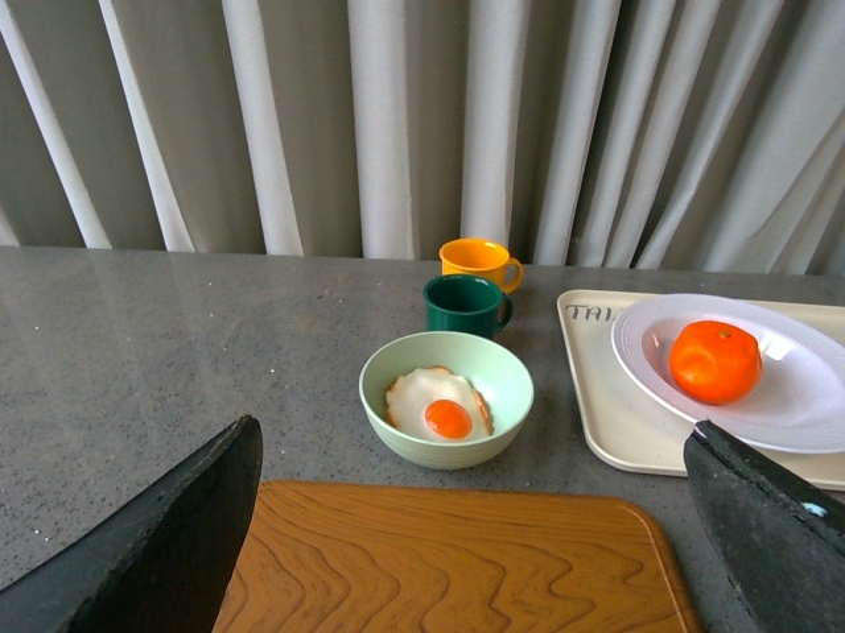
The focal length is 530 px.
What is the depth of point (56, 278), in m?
0.642
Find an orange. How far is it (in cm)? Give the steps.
Pixel: (714, 356)
Edge pixels: (702, 401), (728, 325)
Size in the image = sqrt((728 - 702)^2 + (401 - 325)^2) = 80 px
Physical size ≈ 6.8 cm
Depth = focal length * physical size / size in the image = 530 * 6.8 / 80 = 45.0 cm
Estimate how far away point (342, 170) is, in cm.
66.3
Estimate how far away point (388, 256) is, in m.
0.688
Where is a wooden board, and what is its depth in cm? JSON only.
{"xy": [338, 557], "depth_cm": 31.4}
